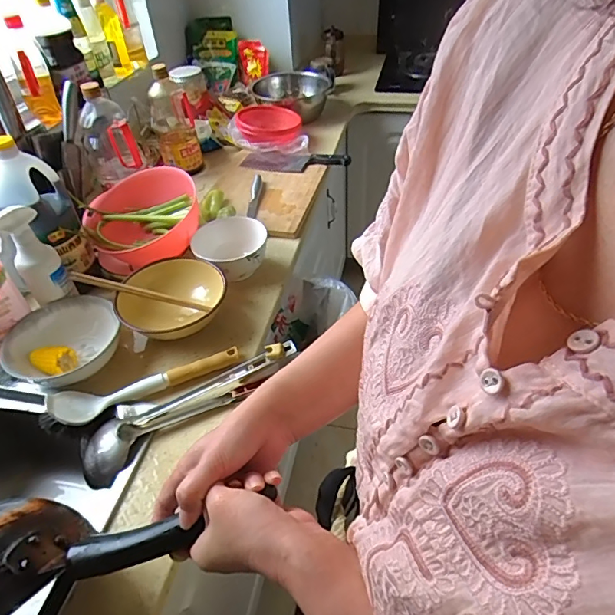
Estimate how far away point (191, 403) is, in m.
0.654
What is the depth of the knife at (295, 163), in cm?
118.7
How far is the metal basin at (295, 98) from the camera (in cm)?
145.6
